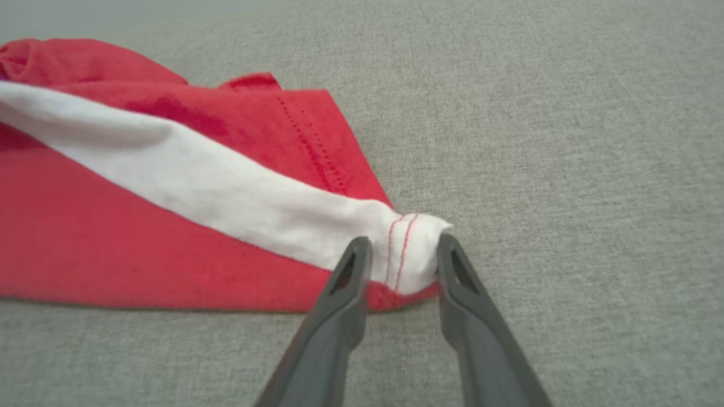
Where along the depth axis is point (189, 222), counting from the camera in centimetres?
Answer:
12.1 cm
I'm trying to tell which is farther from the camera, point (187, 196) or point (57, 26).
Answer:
point (57, 26)
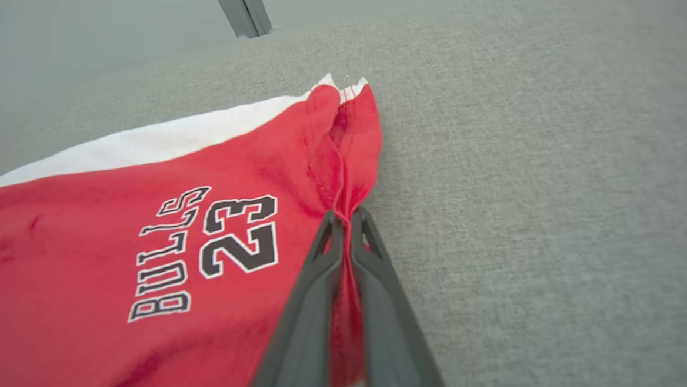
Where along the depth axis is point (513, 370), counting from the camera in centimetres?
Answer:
9.9 cm
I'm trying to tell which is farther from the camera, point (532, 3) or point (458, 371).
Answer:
point (532, 3)
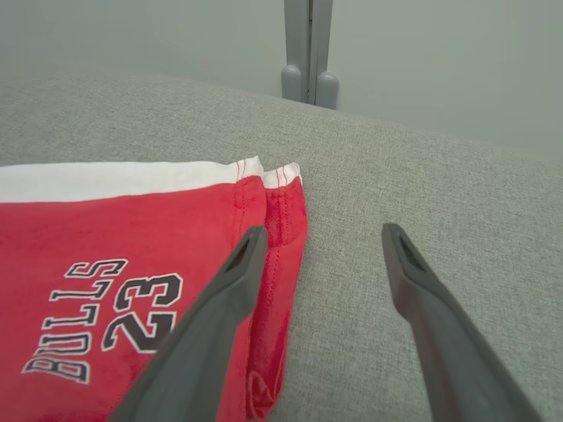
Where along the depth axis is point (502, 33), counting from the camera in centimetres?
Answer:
35.9 cm
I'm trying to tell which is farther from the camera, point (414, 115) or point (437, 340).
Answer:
point (414, 115)
